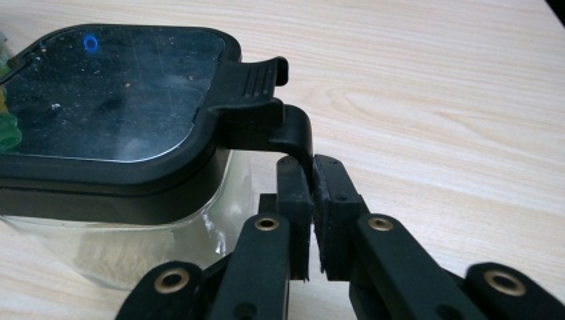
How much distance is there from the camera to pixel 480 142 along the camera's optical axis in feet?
0.65

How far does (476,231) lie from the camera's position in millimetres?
157

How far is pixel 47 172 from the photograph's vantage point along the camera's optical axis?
8.4 centimetres

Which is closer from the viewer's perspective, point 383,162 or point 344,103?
point 383,162

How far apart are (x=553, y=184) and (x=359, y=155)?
120mm

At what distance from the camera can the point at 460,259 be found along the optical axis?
0.482 ft

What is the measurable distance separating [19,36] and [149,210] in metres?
0.29

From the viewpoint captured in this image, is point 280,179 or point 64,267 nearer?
point 280,179

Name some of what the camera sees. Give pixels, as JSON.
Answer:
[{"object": "black lid", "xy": [113, 100]}, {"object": "black latch", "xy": [293, 136]}]

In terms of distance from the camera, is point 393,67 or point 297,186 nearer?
point 297,186

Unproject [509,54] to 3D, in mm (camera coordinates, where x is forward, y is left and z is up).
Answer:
(272, -216, 100)

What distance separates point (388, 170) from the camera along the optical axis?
0.596 feet

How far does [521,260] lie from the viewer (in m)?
0.15

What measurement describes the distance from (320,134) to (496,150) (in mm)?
120

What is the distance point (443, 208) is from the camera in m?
0.17

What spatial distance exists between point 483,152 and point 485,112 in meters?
0.04

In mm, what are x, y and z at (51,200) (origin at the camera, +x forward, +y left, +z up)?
(90, 72, -13)

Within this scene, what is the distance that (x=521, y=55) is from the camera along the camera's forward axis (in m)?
0.27
